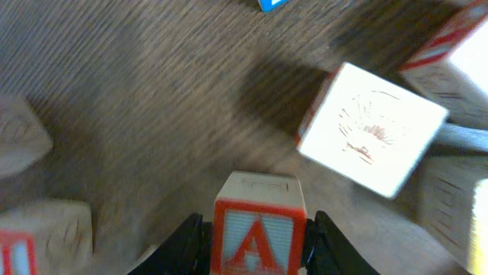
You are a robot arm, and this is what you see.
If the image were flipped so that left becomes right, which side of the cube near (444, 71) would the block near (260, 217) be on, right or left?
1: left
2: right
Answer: 2
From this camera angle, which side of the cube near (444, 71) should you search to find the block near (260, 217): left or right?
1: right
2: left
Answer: 2
